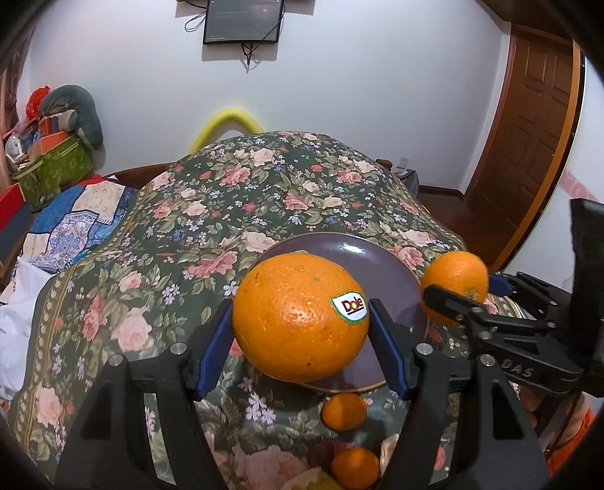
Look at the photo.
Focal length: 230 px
Question: How far does the surface at 435,169 lie from the point of view of this shot? Use centimeters. Just the number.
Answer: 174.8

Question: Between the surface at 435,169 and the surface at 211,93, how far is it? Use centimeters. Just the number.
Answer: 183.9

Question: Where along the depth axis is the surface at 188,204, counting from the camera? Use centimeters. Just the number.
Answer: 39.6

Question: Tell me how far into the scene the surface at 226,239 sits, measured from the camera. Use centimeters. Just the number.
Answer: 33.3

